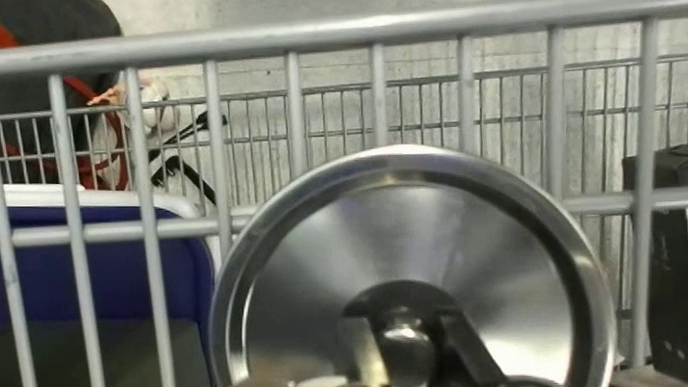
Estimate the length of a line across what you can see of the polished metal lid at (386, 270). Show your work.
Actual span ≈ 9.2 cm
Endpoints: (227, 262), (605, 283)
Span in the image = √((605 - 227)² + (283 - 262)²) = 379 px
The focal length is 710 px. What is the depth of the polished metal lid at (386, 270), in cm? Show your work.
Distance = focal length · actual span / span in the image = 710 · 9.2 / 379 = 17.2 cm
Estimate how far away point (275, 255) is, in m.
0.177
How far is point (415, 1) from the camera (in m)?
0.802
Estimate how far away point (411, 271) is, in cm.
17.5
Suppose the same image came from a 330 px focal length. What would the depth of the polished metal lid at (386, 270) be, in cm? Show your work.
Distance = focal length · actual span / span in the image = 330 · 9.2 / 379 = 8.0 cm
